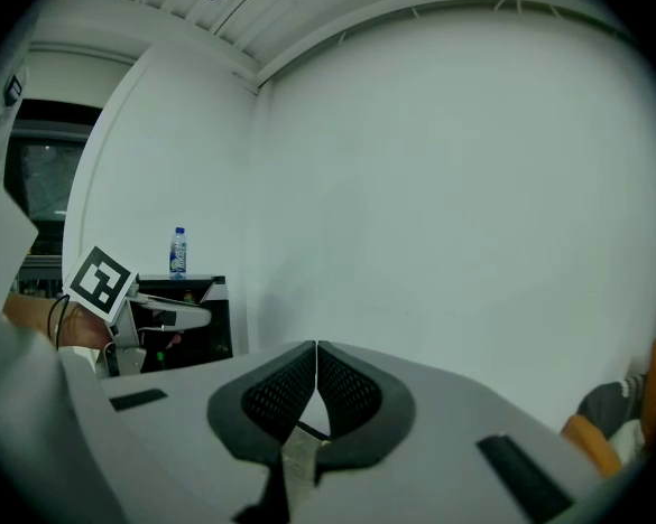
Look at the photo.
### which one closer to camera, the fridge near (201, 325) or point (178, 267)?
The fridge near (201, 325), I think.

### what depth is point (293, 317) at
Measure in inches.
The camera is 33.9 in from point (293, 317).

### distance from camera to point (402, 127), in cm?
55.4 cm or so.

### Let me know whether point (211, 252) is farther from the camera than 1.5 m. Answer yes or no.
no

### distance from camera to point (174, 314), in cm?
Close to 15.9 cm.

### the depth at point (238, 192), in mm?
The depth is 1036 mm.

